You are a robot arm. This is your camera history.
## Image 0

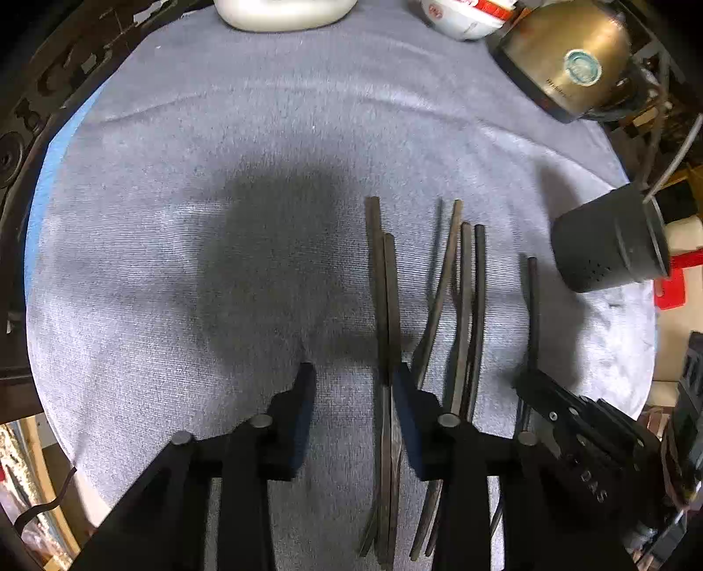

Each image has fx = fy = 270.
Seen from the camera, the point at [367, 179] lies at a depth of 15.3 centimeters.
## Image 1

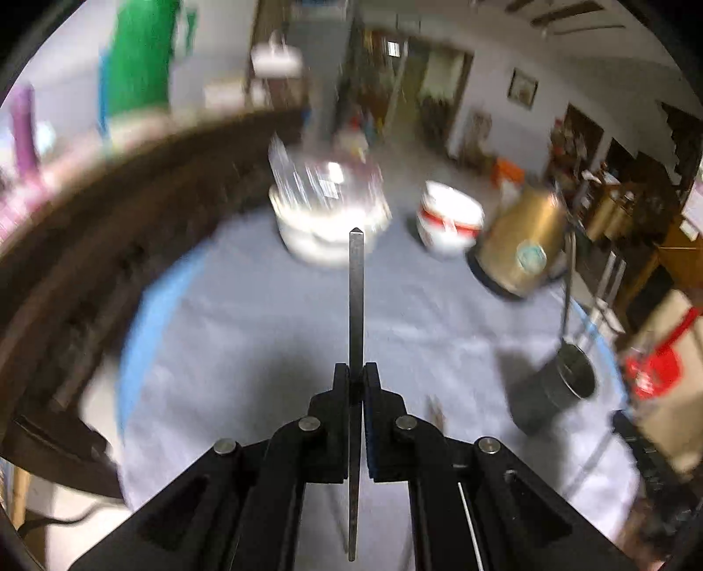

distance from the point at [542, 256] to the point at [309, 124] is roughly 203.8 centimeters
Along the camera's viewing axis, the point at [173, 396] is 23.0 centimeters out.
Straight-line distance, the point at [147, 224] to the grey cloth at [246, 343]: 21.4 centimeters.
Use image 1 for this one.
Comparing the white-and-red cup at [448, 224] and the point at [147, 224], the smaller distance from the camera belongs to the point at [147, 224].
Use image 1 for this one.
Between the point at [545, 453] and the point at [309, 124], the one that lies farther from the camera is the point at [309, 124].
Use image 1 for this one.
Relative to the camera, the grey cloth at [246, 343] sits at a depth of 29.9 centimeters.
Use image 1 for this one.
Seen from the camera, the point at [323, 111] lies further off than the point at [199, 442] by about 182.0 centimeters.
